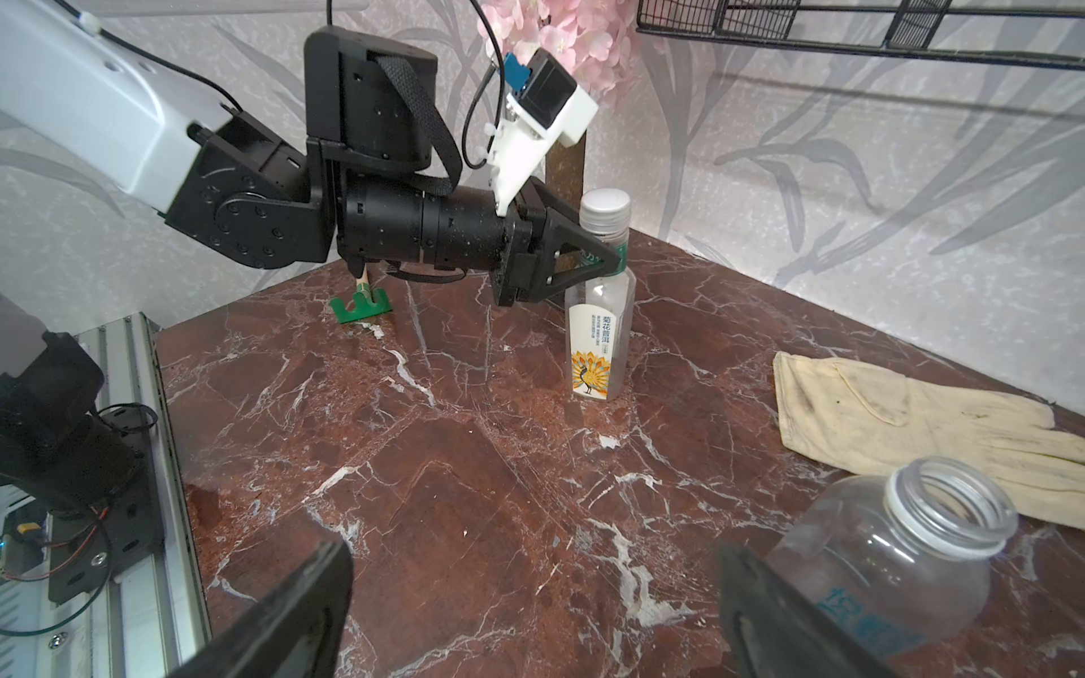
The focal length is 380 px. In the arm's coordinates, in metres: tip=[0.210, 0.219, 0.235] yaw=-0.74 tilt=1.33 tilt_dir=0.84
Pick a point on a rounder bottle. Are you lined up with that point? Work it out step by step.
Rounder bottle: pixel (898, 563)
Going straight down, the gripper lands: below the picture
Error right in the picture ≈ 0.170 m
Error up in the picture ≈ 0.038 m
Picture right, in the arm's axes = (cos(yaw), sin(yaw)) = (cos(-0.74), sin(-0.74)) = (0.738, -0.674)
Picture up, in the arm's axes = (-sin(yaw), cos(yaw)) = (0.674, 0.738)
Move = error right × picture right + error up × picture up = 0.170 × (0.738, -0.674) + 0.038 × (0.674, 0.738) = (0.151, -0.087) m
Target = tip + move = (0.210, 0.219) + (0.151, -0.087) = (0.361, 0.132) m
Distance to move = √(0.151² + (-0.087)²) = 0.174 m
Lined up (within 0.02 m)? 0.174 ≥ 0.02, so no
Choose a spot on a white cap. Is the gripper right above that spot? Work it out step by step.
White cap: pixel (605, 209)
Going straight down, the gripper lands: below the picture
Error right in the picture ≈ 0.054 m
Error up in the picture ≈ 0.247 m
Picture right, in the arm's axes = (cos(yaw), sin(yaw)) = (cos(-0.74), sin(-0.74)) = (0.738, -0.674)
Picture up, in the arm's axes = (-sin(yaw), cos(yaw)) = (0.674, 0.738)
Move = error right × picture right + error up × picture up = 0.054 × (0.738, -0.674) + 0.247 × (0.674, 0.738) = (0.206, 0.146) m
Target = tip + move = (0.210, 0.219) + (0.206, 0.146) = (0.416, 0.365) m
Distance to move = √(0.206² + 0.146²) = 0.252 m
Lined up (within 0.02 m)? 0.252 ≥ 0.02, so no
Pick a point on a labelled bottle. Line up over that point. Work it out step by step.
Labelled bottle: pixel (598, 340)
Going straight down, the gripper lands: below the picture
Error right in the picture ≈ 0.053 m
Error up in the picture ≈ 0.235 m
Picture right, in the arm's axes = (cos(yaw), sin(yaw)) = (cos(-0.74), sin(-0.74)) = (0.738, -0.674)
Picture up, in the arm's axes = (-sin(yaw), cos(yaw)) = (0.674, 0.738)
Move = error right × picture right + error up × picture up = 0.053 × (0.738, -0.674) + 0.235 × (0.674, 0.738) = (0.198, 0.138) m
Target = tip + move = (0.210, 0.219) + (0.198, 0.138) = (0.408, 0.357) m
Distance to move = √(0.198² + 0.138²) = 0.241 m
Lined up before moving (within 0.02 m)? 0.241 ≥ 0.02, so no
